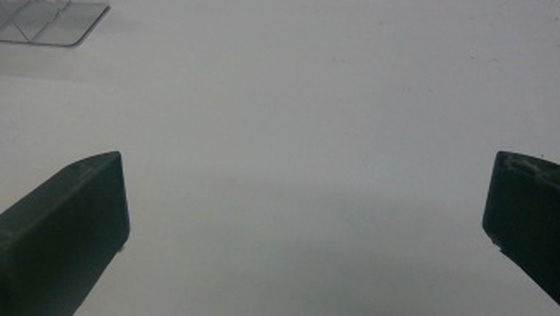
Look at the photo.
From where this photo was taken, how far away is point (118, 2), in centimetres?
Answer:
Looks like 30.8 centimetres.
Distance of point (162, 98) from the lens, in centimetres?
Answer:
Its depth is about 23.4 centimetres.
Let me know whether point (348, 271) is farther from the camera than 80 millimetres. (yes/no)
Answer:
yes
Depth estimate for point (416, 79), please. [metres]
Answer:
That's 0.223 metres.
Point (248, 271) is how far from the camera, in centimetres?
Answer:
Roughly 16.5 centimetres from the viewpoint.
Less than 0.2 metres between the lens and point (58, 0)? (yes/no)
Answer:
no
